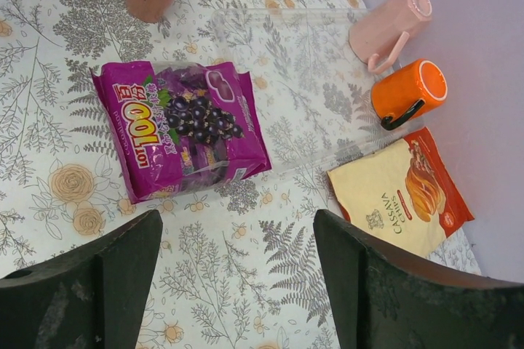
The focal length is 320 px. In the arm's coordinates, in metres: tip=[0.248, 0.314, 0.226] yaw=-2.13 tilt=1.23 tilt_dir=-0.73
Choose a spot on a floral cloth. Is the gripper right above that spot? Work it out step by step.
Floral cloth: at (28, 195)
Spot straight below the gripper: (151, 252)
Gap right in the picture ~ -0.119 m
Gap up in the picture ~ 0.047 m
Picture right, in the arm's axes = (cos(yaw), sin(yaw)) = (cos(-2.13), sin(-2.13)) = (-0.531, -0.848)
Picture up, in the arm's axes = (-sin(yaw), cos(yaw)) = (0.848, -0.531)
Move = gap right * picture right + gap up * picture up = -0.119 * (-0.531, -0.848) + 0.047 * (0.848, -0.531) = (0.103, 0.076) m
Target = tip + move = (0.248, 0.314) + (0.103, 0.076) = (0.351, 0.390) m
Distance to move = sqrt(0.103**2 + 0.076**2) = 0.128 m
Lined up (within 0.02 m)? 0.128 >= 0.02, so no
